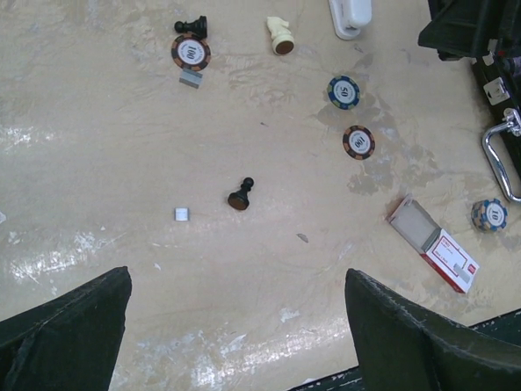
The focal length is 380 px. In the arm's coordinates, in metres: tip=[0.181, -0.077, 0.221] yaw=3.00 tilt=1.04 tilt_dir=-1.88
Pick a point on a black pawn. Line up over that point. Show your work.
Black pawn: at (237, 199)
Where the gripper would land: (185, 278)
Offset right in the image ≈ 0.045 m
Offset up in the image ≈ 0.073 m
Image right, in the arm's axes = (cos(yaw), sin(yaw)) = (cos(3.00), sin(3.00)) = (-0.990, 0.141)
Image up, in the arm's axes = (-sin(yaw), cos(yaw)) = (-0.141, -0.990)
Move = offset right × image right + offset up × image up = 0.045 × (-0.990, 0.141) + 0.073 × (-0.141, -0.990) = (-0.055, -0.066) m
Target = tip + move = (0.181, -0.077) + (-0.055, -0.066) = (0.126, -0.143) m
Length of the move = √((-0.055)² + (-0.066)²) = 0.086 m
Lined up already (within 0.02 m)? 0.086 ≥ 0.02, so no
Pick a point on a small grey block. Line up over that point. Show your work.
Small grey block: at (191, 78)
Where the gripper would land: (185, 278)
Offset right in the image ≈ -0.002 m
Offset up in the image ≈ 0.196 m
Image right, in the arm's axes = (cos(yaw), sin(yaw)) = (cos(3.00), sin(3.00)) = (-0.990, 0.141)
Image up, in the arm's axes = (-sin(yaw), cos(yaw)) = (-0.141, -0.990)
Move = offset right × image right + offset up × image up = -0.002 × (-0.990, 0.141) + 0.196 × (-0.141, -0.990) = (-0.026, -0.194) m
Target = tip + move = (0.181, -0.077) + (-0.026, -0.194) = (0.155, -0.271) m
Length of the move = √((-0.026)² + (-0.194)²) = 0.196 m
Lined up already (within 0.02 m)? 0.196 ≥ 0.02, so no
